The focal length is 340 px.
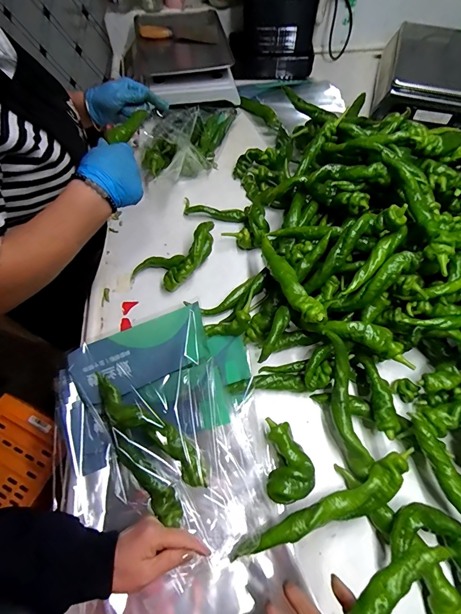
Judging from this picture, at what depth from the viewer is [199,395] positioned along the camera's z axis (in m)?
0.525

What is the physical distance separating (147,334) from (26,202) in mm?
257

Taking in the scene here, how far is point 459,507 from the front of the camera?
44.0 cm

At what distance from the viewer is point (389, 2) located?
3.305ft

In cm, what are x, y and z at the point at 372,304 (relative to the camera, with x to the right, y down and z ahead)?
(22.6, -0.4, 53.8)

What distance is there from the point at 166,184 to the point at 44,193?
37.1 cm

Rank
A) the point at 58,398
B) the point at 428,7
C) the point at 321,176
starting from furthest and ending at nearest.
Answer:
1. the point at 428,7
2. the point at 321,176
3. the point at 58,398

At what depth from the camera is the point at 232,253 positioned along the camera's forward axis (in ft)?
2.346

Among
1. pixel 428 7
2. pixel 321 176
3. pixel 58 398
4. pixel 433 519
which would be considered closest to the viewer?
pixel 433 519

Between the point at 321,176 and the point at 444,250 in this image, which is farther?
the point at 321,176

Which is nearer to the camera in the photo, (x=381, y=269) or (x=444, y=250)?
(x=444, y=250)

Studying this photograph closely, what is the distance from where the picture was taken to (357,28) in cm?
104.4

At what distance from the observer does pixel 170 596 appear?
44.7 centimetres

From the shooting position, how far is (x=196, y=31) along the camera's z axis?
1027 mm

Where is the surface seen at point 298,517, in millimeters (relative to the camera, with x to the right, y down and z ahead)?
(90, 282, 451)

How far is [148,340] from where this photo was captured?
1.864 ft

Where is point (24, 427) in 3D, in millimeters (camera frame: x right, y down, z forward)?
(-460, 269, 763)

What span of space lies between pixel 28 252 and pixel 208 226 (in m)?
0.346

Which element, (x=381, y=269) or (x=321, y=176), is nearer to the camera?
(x=381, y=269)

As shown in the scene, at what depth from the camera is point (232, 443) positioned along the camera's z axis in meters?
0.512

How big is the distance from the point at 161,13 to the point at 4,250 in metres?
0.980

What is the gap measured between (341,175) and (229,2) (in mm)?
783

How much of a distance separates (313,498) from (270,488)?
6.9 centimetres
